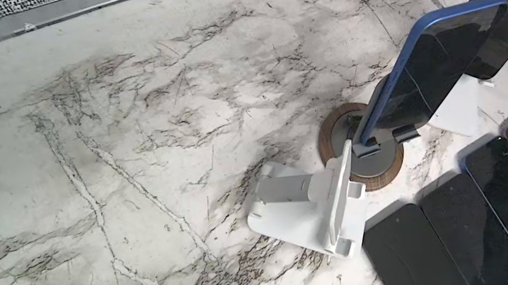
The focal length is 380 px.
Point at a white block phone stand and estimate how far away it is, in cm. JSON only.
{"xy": [292, 218], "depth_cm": 33.8}
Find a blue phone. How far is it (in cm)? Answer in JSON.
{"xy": [448, 35], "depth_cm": 23.8}
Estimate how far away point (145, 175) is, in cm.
34.8
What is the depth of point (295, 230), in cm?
34.1
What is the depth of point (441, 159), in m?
0.420
